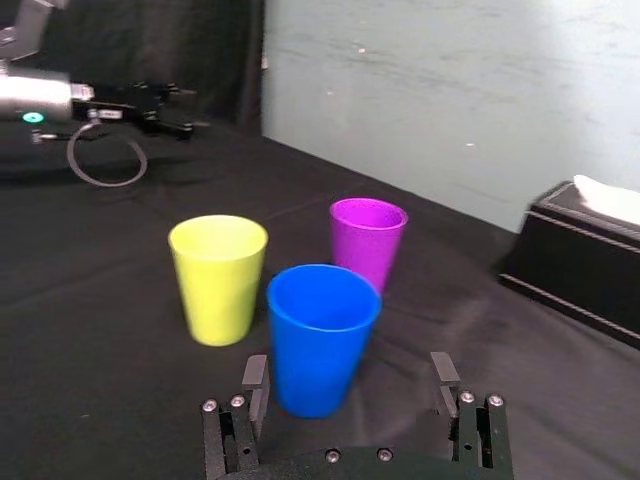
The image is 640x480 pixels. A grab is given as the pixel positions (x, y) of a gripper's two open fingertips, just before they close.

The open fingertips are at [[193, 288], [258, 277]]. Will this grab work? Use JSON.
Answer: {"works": false, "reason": "too_narrow"}

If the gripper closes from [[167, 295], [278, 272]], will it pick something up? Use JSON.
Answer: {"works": true}

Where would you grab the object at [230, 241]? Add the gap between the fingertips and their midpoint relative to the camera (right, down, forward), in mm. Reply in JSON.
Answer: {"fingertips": [[156, 274], [279, 270]], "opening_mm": 85, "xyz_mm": [-74, 19, 281]}

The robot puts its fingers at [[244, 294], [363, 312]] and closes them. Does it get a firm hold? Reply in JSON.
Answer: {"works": false, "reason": "blocked"}

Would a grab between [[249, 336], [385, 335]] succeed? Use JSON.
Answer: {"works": true}

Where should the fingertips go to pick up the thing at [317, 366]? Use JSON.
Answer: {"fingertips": [[250, 323], [388, 345]]}

